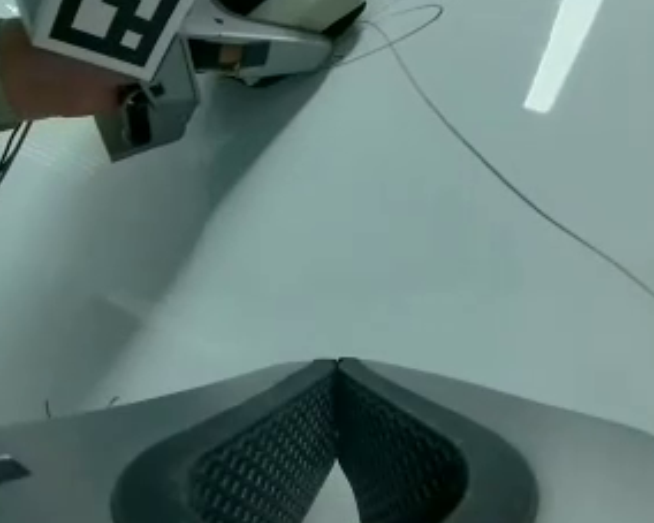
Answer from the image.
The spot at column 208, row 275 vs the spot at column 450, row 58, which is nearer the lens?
spot at column 450, row 58
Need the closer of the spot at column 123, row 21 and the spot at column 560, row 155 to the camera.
spot at column 123, row 21
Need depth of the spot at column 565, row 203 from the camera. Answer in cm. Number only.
16.4
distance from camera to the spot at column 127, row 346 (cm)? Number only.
27.0
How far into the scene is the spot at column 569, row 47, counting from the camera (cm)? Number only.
16.6
